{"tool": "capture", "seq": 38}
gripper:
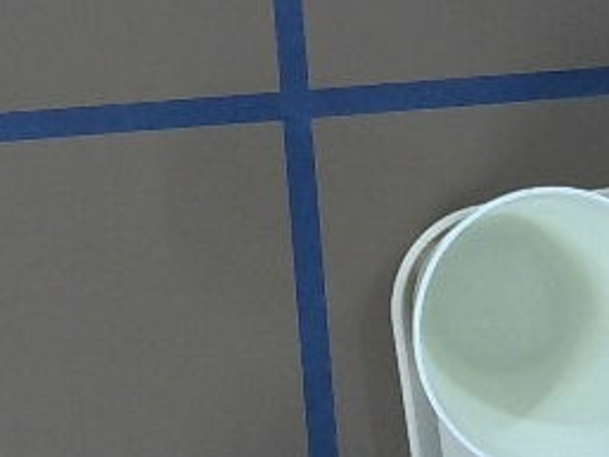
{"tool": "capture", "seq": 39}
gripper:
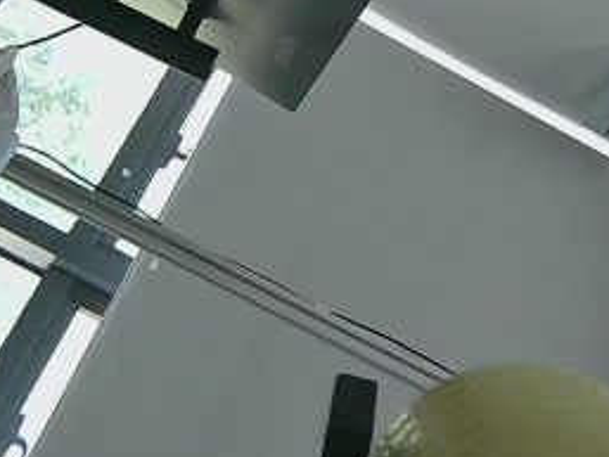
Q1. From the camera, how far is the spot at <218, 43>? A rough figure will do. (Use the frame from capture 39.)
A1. Around 131 cm.

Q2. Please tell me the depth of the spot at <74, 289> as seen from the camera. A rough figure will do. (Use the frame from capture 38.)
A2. Estimated at 38 cm.

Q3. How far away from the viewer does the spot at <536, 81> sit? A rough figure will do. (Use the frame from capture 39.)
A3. Estimated at 287 cm.

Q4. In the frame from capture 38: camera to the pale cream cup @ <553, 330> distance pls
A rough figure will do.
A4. I'd estimate 37 cm.

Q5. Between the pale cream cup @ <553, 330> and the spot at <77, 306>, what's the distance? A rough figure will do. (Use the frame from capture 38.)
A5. Roughly 16 cm.

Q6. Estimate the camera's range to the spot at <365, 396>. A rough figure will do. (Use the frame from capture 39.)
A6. It's about 19 cm away.

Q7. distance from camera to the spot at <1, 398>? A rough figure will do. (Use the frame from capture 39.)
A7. 263 cm or so.

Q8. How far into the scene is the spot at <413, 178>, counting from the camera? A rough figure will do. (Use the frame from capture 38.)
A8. 38 cm from the camera.

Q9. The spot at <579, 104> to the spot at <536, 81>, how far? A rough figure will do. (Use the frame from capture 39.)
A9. Approximately 13 cm.

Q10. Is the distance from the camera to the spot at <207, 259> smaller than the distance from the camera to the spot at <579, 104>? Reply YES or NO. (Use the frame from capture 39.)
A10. YES

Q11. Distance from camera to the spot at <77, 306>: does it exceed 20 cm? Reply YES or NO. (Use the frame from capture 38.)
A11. YES

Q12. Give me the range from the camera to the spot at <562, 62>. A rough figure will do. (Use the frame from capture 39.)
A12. It's about 276 cm away.

